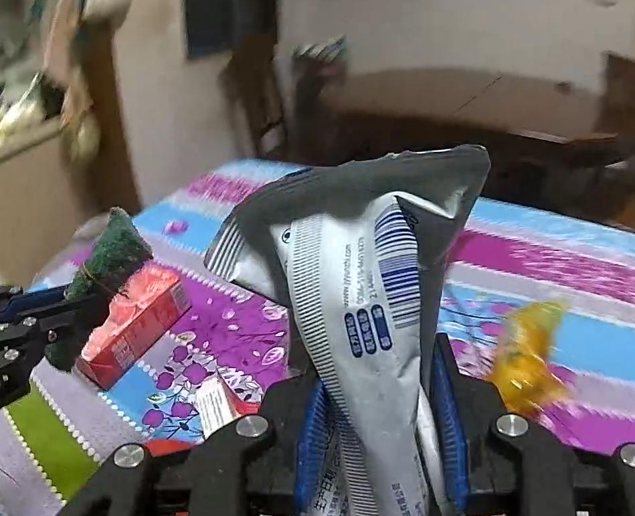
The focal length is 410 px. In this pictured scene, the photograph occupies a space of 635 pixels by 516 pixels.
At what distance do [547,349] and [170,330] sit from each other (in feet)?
1.13

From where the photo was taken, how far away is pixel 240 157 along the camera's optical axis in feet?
6.58

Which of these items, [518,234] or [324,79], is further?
[324,79]

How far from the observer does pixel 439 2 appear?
1752 millimetres

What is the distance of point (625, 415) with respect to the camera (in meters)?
0.24

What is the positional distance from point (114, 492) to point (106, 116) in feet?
5.25

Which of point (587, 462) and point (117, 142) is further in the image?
point (117, 142)

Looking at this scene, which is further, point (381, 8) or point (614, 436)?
point (381, 8)

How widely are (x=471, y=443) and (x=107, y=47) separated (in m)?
1.58

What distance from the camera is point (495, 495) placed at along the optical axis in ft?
0.19

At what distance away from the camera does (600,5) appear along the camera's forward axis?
1.31 m

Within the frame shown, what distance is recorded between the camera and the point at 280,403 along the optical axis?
8.5cm

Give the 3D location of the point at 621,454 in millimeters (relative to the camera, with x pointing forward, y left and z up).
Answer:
(55, -55, -38)

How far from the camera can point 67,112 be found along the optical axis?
1273 mm

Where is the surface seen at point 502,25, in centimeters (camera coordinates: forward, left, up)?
(164.1, -86.8, 116.1)

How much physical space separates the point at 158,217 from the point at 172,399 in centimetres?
36.5

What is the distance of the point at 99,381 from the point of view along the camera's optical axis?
32.0 centimetres

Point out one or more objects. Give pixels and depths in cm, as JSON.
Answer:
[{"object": "crumpled silver wrapper", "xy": [374, 291], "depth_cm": 8.4}]
